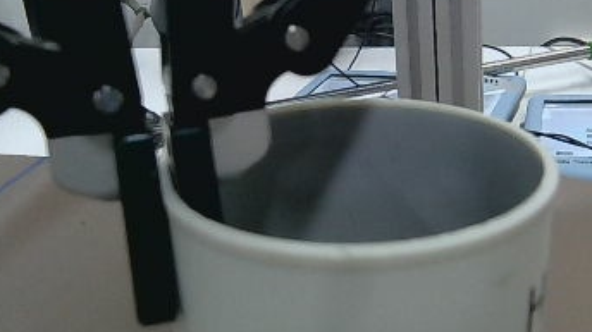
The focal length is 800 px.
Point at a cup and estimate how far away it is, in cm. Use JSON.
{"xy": [362, 296], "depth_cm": 14.3}
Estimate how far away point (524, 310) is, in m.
0.159
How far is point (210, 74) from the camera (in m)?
0.162
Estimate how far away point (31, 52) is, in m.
0.151
